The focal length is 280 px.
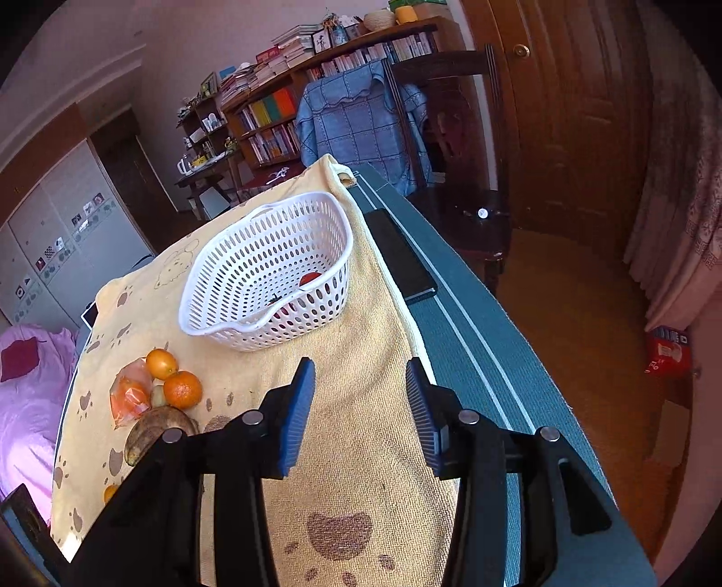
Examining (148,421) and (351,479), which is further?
(148,421)

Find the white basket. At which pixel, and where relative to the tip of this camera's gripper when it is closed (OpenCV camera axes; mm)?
(271, 271), offset (-105, -66, 193)

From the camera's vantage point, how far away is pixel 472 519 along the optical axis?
0.041m

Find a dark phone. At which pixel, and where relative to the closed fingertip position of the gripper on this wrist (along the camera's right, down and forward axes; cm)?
(400, 253), offset (4.2, -8.0, 15.4)

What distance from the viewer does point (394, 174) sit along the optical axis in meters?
1.058

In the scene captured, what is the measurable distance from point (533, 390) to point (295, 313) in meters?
0.182

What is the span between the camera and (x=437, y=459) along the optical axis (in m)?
0.067

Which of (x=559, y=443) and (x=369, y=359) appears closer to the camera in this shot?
(x=559, y=443)

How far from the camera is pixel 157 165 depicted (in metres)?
3.553

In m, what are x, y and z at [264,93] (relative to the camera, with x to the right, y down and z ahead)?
(-0.587, -1.276, 1.334)

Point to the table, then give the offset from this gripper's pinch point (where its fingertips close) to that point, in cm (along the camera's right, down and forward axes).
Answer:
(488, 343), offset (9.9, 0.0, 6.6)

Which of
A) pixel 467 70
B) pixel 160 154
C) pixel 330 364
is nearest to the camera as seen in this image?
pixel 330 364

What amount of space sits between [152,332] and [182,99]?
9.796ft

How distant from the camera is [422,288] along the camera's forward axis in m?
0.243

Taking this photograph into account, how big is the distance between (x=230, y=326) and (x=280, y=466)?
12.9cm

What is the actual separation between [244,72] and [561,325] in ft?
6.994

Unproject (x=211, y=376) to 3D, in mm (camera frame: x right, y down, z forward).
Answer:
(-149, 81, 246)

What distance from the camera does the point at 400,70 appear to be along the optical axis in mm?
732

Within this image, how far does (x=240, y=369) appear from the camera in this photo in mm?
241

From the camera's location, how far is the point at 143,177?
143.05 inches
